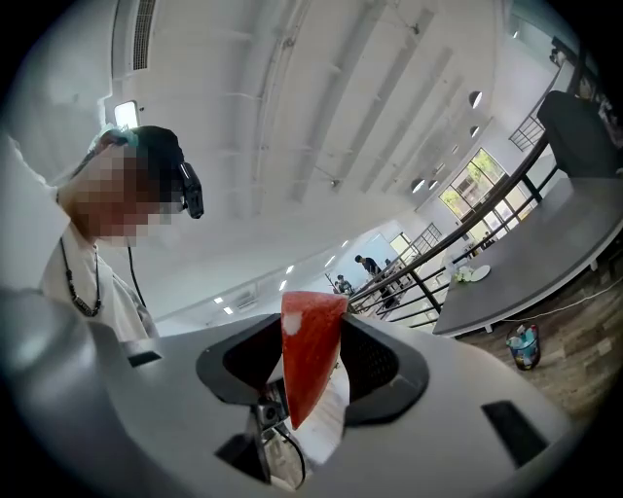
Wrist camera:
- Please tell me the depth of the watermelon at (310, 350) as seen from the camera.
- 9.5 centimetres
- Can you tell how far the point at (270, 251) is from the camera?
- 271.4 centimetres
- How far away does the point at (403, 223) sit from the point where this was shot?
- 536.3 centimetres
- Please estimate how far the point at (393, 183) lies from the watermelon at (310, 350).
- 659.2 centimetres
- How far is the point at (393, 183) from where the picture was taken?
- 519.6 centimetres
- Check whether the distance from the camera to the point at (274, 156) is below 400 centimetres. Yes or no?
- yes
